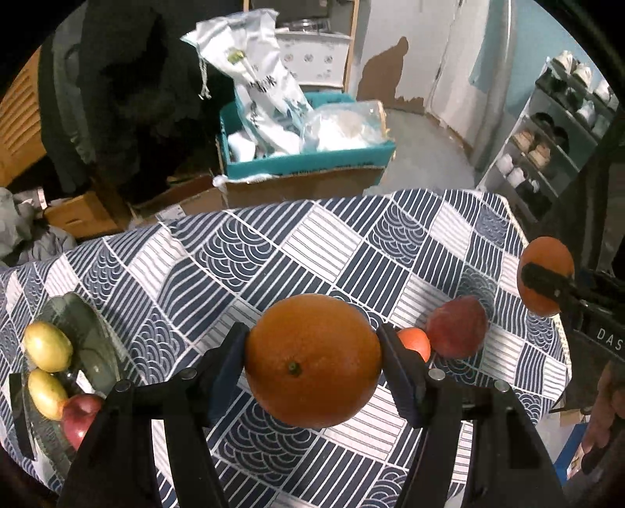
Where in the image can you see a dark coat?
(117, 90)

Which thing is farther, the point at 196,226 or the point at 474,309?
the point at 196,226

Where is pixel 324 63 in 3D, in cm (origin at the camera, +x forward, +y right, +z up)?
(48.3, 3.7, 54.2)

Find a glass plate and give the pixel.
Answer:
(84,332)

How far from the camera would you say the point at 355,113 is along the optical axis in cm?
41.5

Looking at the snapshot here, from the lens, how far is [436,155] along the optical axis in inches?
44.64

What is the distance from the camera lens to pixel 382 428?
7.60 inches

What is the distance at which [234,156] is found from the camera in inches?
17.68

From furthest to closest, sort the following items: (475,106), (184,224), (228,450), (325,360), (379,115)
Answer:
(475,106) → (379,115) → (184,224) → (228,450) → (325,360)

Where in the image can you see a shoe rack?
(547,141)

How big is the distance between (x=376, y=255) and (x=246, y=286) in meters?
0.162

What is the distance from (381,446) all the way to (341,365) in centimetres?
18.1

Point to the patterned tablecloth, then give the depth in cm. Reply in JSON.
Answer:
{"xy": [234, 281], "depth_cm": 25.0}

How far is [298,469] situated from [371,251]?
0.261m

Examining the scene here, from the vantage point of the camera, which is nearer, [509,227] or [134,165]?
[509,227]

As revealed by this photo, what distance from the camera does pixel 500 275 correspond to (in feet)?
0.974

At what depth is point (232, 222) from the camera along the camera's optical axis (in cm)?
27.4

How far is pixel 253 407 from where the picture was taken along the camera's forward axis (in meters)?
0.189

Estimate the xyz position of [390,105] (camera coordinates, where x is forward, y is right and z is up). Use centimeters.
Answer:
(139.0, 57.6, 114.0)

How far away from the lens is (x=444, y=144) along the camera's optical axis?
1.231 meters

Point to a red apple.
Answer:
(80, 418)

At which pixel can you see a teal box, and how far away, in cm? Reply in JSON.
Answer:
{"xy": [309, 160], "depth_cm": 41.4}

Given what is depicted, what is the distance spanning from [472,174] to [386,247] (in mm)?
1271
